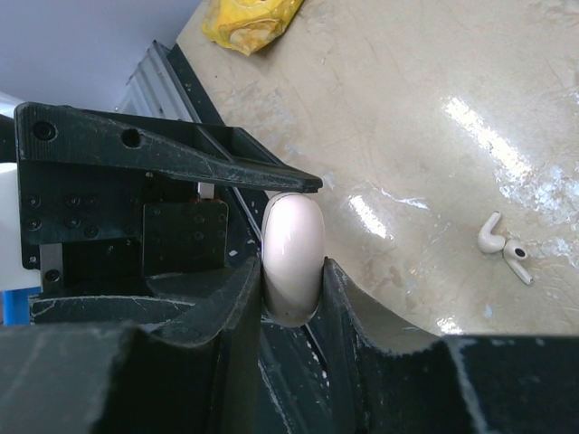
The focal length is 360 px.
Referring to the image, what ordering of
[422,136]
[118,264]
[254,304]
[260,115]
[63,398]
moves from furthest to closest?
[260,115] → [422,136] → [118,264] → [254,304] → [63,398]

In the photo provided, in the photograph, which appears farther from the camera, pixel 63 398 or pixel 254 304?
pixel 254 304

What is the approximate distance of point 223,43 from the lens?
468 millimetres

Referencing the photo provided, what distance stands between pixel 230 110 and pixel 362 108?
0.645 feet

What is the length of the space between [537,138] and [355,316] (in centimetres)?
25.5

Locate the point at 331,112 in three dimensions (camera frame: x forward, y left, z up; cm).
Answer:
(37.3, -3.7, 11.5)

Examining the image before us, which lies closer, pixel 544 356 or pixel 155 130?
pixel 544 356

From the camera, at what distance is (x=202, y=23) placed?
0.511 m

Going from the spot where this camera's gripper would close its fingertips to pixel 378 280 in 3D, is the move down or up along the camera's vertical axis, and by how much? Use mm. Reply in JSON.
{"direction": "down", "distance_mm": 34}

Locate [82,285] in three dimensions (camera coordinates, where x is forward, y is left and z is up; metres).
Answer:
(0.173, 0.105, -0.031)

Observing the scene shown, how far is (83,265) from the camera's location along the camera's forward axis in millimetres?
180

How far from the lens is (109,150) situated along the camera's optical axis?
146 mm

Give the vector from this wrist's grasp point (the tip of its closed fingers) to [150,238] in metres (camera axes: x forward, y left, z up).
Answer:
(0.036, 0.075, 0.010)

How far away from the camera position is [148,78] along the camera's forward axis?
1.987ft

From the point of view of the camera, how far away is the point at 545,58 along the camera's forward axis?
0.868ft

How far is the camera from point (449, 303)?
0.278 m

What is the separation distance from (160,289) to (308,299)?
3.16 inches

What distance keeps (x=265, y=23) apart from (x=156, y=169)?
35.5 cm

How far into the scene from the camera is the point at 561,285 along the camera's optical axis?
9.39 inches

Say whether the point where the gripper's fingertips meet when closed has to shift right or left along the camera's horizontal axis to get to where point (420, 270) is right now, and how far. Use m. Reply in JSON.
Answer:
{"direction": "right", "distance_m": 0.104}

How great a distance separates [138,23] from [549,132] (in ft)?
1.980

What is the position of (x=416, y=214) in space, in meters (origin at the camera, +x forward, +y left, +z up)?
(0.304, -0.103, 0.007)

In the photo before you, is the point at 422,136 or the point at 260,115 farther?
the point at 260,115

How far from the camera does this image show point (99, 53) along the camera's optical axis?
0.582 m

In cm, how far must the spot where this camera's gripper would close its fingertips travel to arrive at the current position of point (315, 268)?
2.0

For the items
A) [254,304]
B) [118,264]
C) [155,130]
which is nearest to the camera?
[254,304]

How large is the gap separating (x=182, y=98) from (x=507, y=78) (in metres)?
0.436
